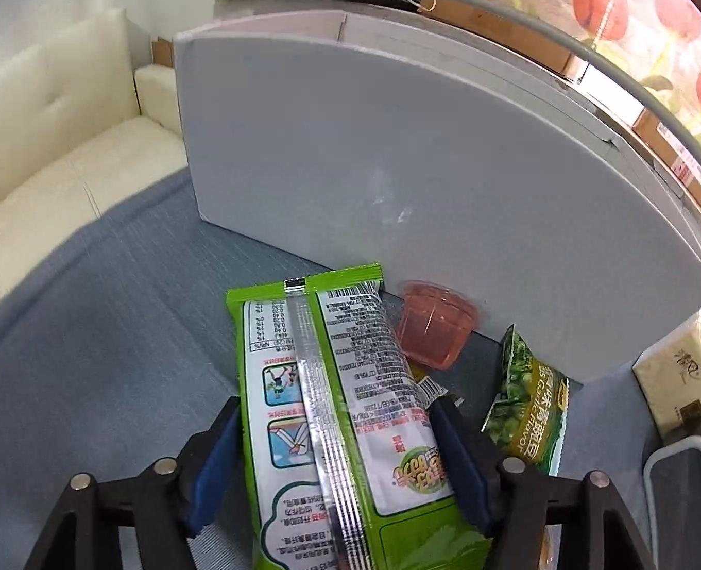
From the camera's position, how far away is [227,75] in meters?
0.104

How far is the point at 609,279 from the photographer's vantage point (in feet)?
0.350

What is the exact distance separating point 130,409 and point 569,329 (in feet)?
0.733

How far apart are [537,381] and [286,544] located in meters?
0.135

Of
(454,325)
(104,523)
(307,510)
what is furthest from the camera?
(454,325)

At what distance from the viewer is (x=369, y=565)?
6.3cm

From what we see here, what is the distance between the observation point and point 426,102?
92 mm

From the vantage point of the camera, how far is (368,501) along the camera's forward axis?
0.076m

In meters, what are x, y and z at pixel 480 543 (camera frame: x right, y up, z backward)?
(0.041, -0.076, -0.066)

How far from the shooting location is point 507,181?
0.101 m

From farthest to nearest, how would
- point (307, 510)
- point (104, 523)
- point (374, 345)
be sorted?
point (374, 345) > point (307, 510) > point (104, 523)

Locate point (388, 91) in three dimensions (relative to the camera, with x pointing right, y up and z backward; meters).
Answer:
(0.013, 0.067, -0.094)

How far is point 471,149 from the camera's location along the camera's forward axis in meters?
0.099

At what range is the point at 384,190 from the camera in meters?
0.126

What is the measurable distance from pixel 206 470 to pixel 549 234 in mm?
144

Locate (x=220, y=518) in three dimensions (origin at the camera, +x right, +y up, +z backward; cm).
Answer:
(-5.3, -9.4, -9.5)

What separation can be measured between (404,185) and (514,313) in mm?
86

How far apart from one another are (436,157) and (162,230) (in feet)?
0.551

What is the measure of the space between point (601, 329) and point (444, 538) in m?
0.131

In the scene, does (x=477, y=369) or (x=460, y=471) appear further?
(x=477, y=369)

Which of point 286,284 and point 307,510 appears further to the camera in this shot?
point 286,284

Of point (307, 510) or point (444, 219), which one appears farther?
point (444, 219)

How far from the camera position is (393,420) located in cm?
9.6
